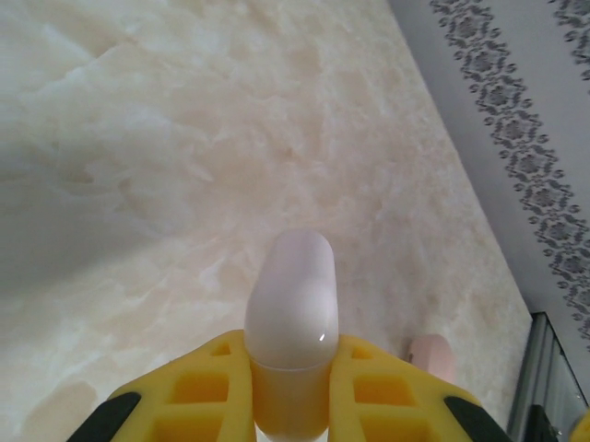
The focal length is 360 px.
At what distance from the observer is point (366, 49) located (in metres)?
0.449

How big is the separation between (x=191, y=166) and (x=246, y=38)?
0.457 ft

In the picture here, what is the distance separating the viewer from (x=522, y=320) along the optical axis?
0.537 metres

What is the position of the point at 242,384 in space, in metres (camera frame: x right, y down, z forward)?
(-0.008, 0.030, 0.067)

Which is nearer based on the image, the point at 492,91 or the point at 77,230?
the point at 77,230

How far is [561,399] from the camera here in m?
0.553

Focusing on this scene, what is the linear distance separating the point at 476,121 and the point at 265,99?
1.523ft

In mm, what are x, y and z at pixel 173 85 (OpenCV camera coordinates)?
(-73, -88, 228)

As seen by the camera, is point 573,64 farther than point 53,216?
Yes

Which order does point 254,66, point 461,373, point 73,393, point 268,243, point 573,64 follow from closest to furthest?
point 73,393 < point 268,243 < point 254,66 < point 461,373 < point 573,64

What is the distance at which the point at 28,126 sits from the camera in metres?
0.164

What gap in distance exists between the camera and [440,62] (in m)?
0.607

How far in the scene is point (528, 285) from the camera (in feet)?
2.056

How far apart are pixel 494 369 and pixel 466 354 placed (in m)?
0.069

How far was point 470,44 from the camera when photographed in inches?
22.57

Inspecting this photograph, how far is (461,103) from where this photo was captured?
0.606m

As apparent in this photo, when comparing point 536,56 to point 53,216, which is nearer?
point 53,216

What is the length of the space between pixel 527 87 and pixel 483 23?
0.121 metres

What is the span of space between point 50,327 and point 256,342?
11.7 centimetres

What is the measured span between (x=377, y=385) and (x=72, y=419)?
135 mm

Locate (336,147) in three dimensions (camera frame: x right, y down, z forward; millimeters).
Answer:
(43, -70, 334)

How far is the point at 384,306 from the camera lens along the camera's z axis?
1.020 feet

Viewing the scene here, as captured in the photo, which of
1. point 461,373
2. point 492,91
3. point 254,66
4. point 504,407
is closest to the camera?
point 254,66
